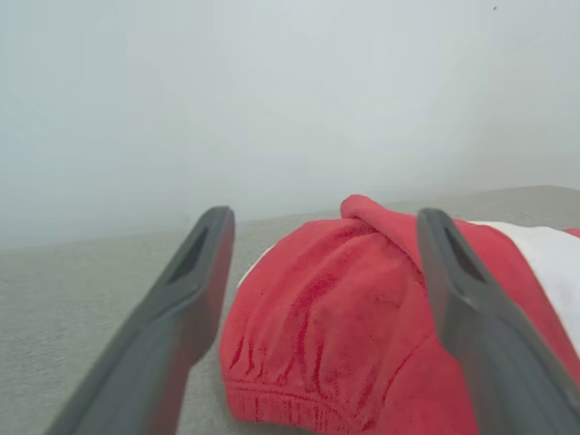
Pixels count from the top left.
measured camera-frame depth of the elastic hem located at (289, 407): 21.4 cm
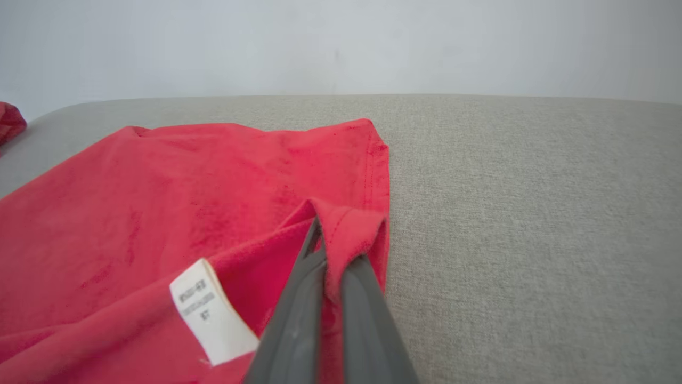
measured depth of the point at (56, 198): 18.8 cm
